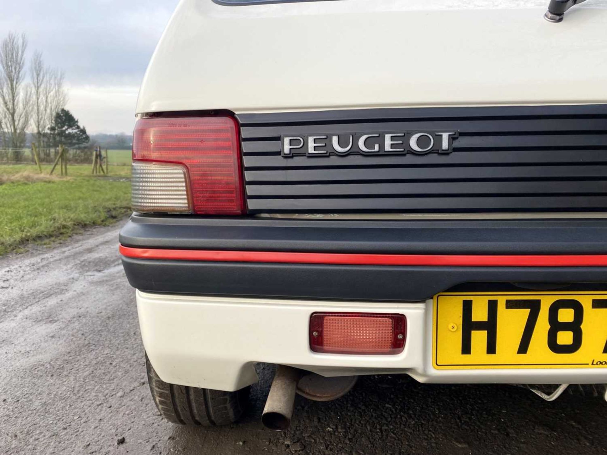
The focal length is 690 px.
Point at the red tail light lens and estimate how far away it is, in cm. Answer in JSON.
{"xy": [197, 158], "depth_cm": 109.1}
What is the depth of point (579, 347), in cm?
104.0
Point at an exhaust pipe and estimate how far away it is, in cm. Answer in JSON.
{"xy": [281, 398], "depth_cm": 109.1}
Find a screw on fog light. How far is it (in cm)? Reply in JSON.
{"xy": [357, 333], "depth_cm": 105.0}
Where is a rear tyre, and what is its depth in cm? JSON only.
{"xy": [195, 402], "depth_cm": 126.9}
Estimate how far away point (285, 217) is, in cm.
108.0
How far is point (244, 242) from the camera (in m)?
1.041
